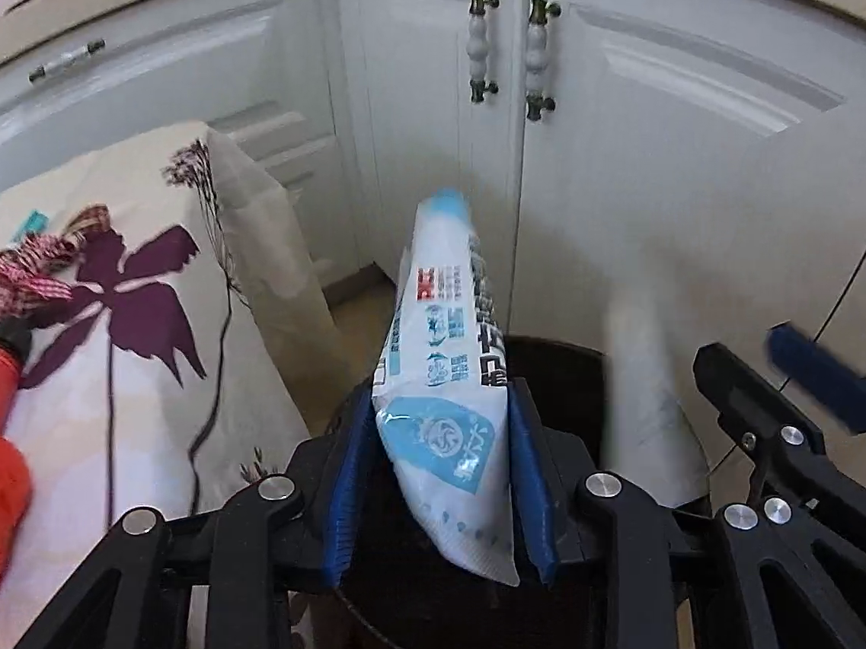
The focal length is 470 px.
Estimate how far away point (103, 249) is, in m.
0.201
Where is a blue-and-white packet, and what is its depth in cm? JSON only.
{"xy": [441, 370], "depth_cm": 11.5}
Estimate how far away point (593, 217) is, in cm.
42.8
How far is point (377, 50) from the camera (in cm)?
60.6
